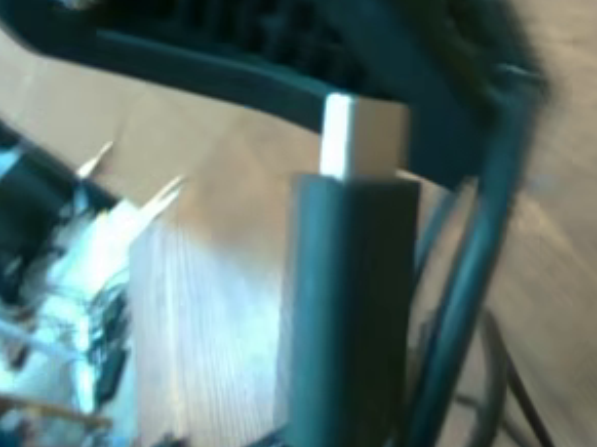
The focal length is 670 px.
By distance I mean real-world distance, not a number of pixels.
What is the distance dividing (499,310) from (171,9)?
1.248ft

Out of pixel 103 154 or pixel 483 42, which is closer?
pixel 483 42

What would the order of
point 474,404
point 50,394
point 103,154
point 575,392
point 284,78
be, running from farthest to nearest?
point 50,394, point 103,154, point 474,404, point 575,392, point 284,78

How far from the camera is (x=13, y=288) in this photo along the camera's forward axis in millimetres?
4098

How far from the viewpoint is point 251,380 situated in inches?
23.32

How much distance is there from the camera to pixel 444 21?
7.6 centimetres

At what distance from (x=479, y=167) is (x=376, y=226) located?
0.03 m

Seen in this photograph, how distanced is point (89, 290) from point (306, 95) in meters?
3.69

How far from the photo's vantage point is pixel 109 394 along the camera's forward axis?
9.270 ft

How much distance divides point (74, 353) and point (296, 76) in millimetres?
3420

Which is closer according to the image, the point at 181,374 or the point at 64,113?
the point at 181,374

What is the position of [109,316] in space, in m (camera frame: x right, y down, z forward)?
(-0.870, 0.435, 3.232)

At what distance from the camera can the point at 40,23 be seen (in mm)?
104

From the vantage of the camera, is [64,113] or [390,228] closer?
[390,228]

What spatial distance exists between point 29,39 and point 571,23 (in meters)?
0.53

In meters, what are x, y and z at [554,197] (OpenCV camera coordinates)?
(0.181, -0.018, 0.452)

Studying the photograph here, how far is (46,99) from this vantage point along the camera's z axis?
0.84 m

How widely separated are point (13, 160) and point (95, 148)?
353.7 centimetres

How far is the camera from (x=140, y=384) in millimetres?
728

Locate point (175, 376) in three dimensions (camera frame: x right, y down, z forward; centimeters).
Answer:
(-12.0, 15.2, 68.5)

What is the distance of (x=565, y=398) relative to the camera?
0.37 m

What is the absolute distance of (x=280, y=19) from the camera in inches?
3.58

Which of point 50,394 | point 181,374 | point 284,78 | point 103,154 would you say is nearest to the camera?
point 284,78
